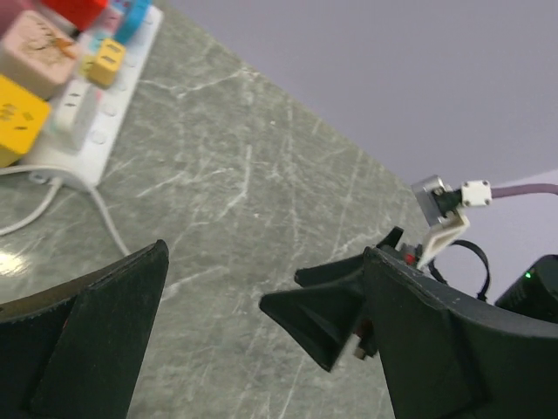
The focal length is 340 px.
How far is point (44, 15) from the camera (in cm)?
40.1
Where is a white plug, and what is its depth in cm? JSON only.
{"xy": [74, 113], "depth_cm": 33.9}
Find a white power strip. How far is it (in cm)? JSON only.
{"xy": [88, 161], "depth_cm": 39.0}
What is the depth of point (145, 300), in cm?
12.6
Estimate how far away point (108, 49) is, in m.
0.391
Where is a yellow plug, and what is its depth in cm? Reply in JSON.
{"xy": [109, 57], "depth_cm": 39.0}
